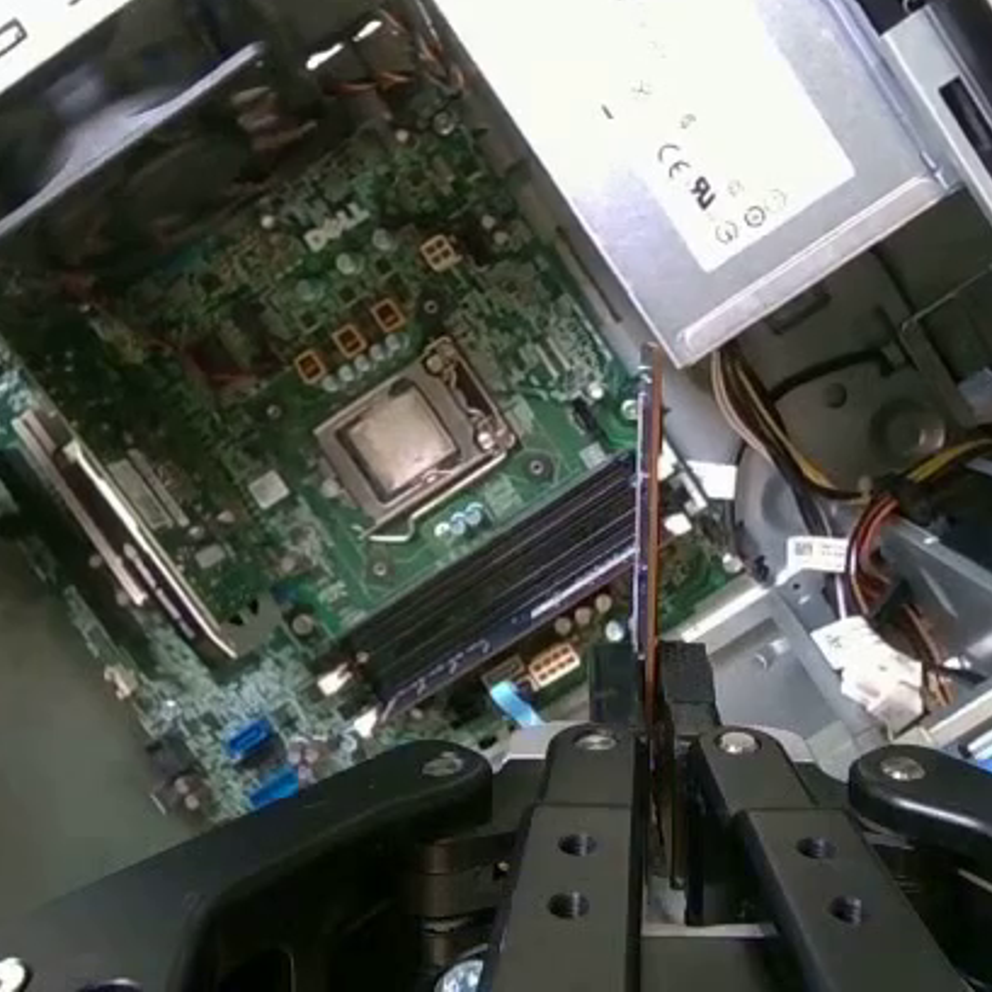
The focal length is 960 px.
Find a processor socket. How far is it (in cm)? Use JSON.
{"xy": [428, 432], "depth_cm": 37.4}
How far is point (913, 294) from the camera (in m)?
0.373
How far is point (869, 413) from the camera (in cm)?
38.3
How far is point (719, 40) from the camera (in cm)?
22.5
